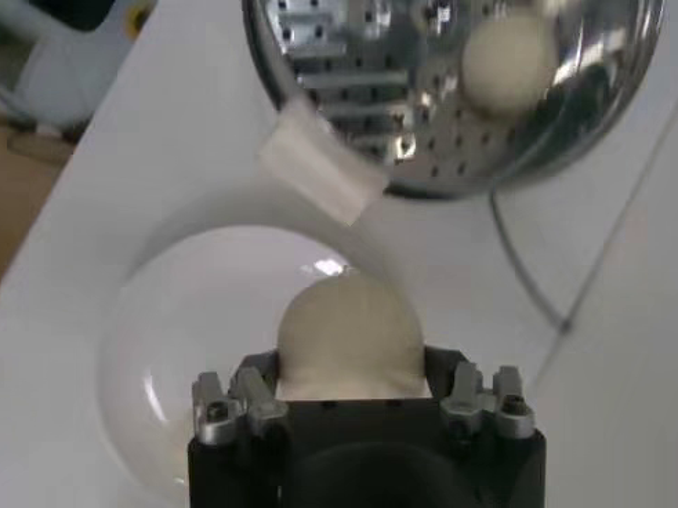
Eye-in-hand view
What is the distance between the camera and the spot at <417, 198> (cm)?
It's roughly 36.1 centimeters from the lens.
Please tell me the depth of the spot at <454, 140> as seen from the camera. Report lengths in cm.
That's 38.0 centimeters.
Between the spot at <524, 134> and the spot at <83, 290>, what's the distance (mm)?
Around 450 millimeters.
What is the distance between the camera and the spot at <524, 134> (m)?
Depth: 0.390 meters.
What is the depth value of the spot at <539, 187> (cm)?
The depth is 56.3 centimeters.
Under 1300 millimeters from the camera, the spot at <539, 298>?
yes
